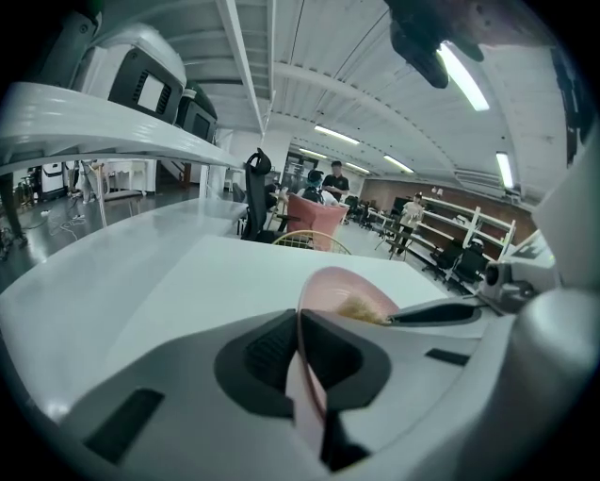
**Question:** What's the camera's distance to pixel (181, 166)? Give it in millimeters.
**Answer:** about 2960 millimeters

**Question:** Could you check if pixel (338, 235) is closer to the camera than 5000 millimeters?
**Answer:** yep

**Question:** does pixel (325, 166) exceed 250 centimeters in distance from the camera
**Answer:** yep

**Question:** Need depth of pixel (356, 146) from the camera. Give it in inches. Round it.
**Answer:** about 161 inches

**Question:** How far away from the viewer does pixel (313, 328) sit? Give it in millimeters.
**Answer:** about 94 millimeters

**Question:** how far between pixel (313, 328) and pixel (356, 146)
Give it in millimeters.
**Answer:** about 5448 millimeters

